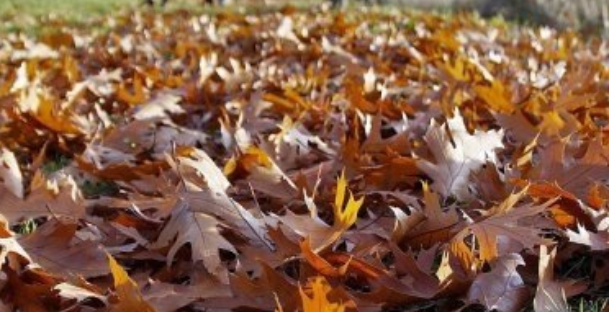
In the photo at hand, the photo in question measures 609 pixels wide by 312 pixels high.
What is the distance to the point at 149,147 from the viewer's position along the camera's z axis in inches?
91.2

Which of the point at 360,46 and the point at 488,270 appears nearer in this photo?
the point at 488,270

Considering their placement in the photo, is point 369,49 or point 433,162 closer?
point 433,162

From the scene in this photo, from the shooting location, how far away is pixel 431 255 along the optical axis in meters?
1.49

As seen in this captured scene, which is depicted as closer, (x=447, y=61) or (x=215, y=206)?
(x=215, y=206)

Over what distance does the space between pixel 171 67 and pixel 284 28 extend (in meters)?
1.30

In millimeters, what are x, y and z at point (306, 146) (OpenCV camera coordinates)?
(6, -26, 2140)

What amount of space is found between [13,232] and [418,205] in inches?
31.8

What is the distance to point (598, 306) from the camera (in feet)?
4.66

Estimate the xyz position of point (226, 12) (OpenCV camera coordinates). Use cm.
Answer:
(-69, -128, 730)

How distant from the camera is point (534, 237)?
145 cm

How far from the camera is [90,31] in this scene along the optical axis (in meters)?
5.49

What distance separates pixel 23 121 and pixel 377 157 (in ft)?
3.59

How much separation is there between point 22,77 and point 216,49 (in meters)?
1.42

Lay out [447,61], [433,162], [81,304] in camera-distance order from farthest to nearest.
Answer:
[447,61]
[433,162]
[81,304]

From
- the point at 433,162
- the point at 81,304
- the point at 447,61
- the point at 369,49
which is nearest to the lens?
the point at 81,304

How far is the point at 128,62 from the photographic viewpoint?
3.68m

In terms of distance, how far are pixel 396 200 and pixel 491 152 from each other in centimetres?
27

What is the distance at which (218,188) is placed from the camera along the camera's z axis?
64.1 inches

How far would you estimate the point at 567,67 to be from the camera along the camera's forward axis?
333cm

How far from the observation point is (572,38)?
4676 millimetres

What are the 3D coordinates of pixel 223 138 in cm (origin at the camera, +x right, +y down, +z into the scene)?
(-22, -5, 223)

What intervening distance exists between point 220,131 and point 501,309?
4.09ft
